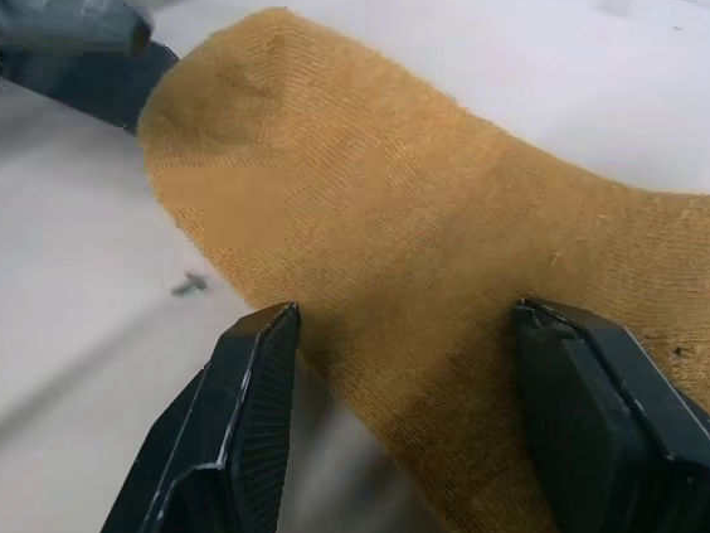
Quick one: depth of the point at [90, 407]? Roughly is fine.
Its depth is about 10 cm.
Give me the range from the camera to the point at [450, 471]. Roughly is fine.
Estimated at 8 cm.
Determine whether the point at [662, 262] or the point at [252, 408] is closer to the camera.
The point at [252, 408] is nearer the lens.
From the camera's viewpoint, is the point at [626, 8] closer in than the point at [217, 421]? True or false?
False
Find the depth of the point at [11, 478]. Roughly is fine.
Its depth is about 9 cm.
